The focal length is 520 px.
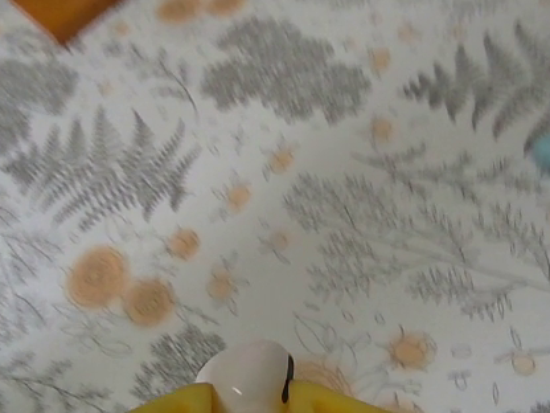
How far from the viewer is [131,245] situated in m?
0.31

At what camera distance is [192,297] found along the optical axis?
287 millimetres

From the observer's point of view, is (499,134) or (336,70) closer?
(499,134)

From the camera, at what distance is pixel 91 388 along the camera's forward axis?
27.1 centimetres

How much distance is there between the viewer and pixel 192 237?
1.005ft

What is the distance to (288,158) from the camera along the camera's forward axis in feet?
1.05

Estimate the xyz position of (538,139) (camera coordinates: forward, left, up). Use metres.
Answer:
(0.286, -0.142, 0.036)

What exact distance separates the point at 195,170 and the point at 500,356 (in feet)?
0.66

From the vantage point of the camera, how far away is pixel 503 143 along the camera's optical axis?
0.29m

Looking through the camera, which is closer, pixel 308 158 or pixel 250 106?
pixel 308 158

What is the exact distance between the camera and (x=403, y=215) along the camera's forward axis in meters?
0.28

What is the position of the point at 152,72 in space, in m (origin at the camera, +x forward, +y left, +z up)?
(0.390, 0.093, 0.102)

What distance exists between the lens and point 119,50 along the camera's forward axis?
412mm

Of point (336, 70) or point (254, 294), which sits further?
point (336, 70)

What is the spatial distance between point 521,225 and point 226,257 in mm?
156

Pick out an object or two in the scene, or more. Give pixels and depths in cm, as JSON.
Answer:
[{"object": "flowered table", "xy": [213, 135], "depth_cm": 34.4}]

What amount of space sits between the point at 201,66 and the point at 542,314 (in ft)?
0.89

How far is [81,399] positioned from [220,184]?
0.479 ft
